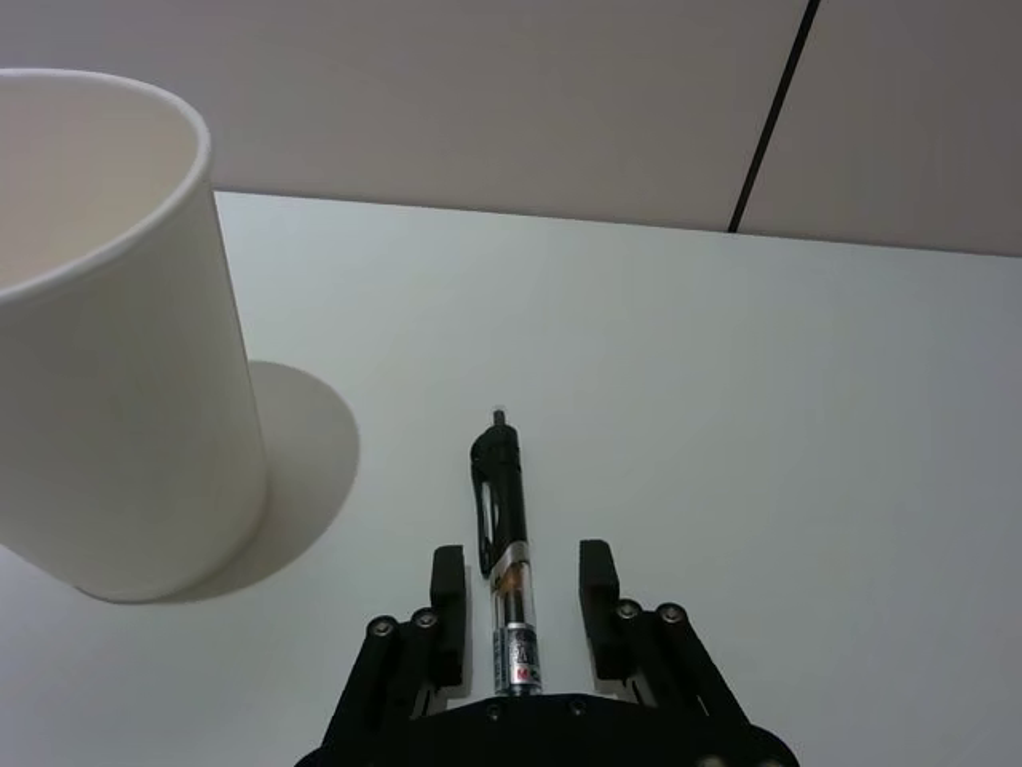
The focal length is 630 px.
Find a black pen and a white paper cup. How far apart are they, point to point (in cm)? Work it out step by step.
Black pen: at (507, 512), depth ≈ 19.9 cm
White paper cup: at (96, 353), depth ≈ 11.3 cm
Gap across the image ≈ 8.7 cm
Depth gap = 19.9 − 11.3 = 8.6 cm
Total distance = √(gap across the image² + depth gap²) = √(8.7² + 8.6²) = 12.2 cm
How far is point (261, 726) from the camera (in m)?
0.172
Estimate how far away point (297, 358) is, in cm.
25.8
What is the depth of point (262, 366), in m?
0.254
